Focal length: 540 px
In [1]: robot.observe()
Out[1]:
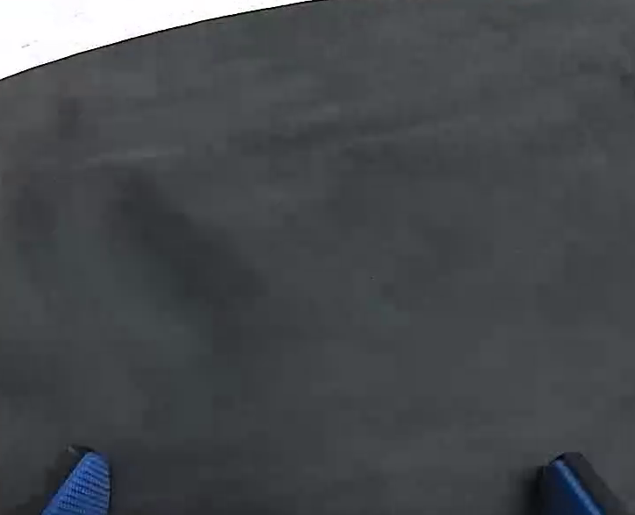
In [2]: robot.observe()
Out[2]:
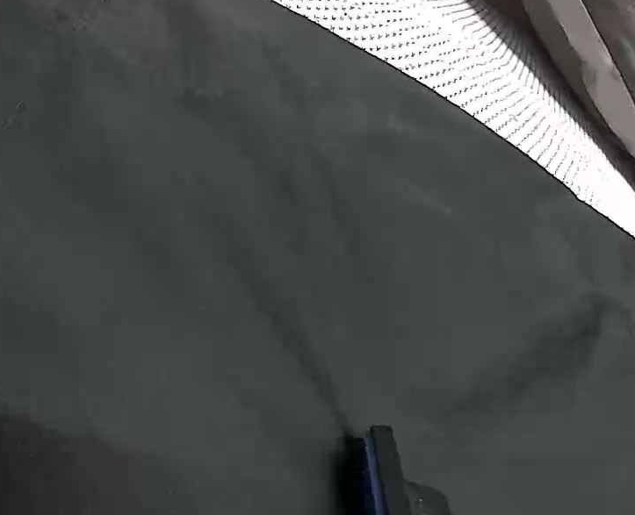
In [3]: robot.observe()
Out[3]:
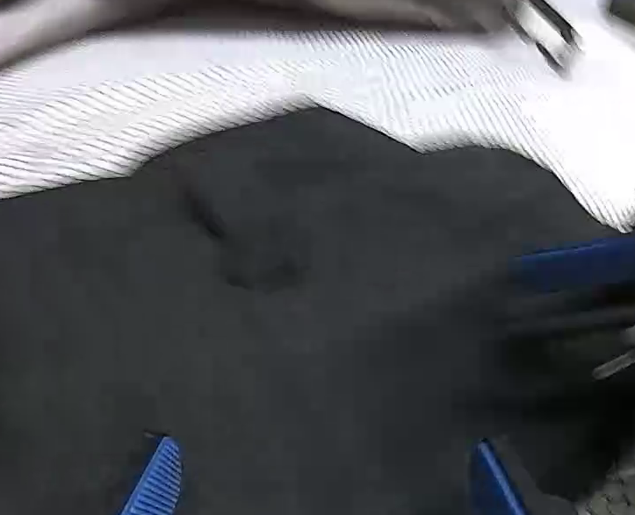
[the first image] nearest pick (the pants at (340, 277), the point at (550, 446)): the point at (550, 446)
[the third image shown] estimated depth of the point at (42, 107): 427 mm
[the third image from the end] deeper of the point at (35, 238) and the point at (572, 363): the point at (35, 238)
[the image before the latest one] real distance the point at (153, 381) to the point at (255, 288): 42 mm
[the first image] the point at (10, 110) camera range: 230 mm
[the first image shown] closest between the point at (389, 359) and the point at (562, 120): the point at (389, 359)
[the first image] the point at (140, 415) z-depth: 140 mm
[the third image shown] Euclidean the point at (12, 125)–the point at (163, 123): 137 mm
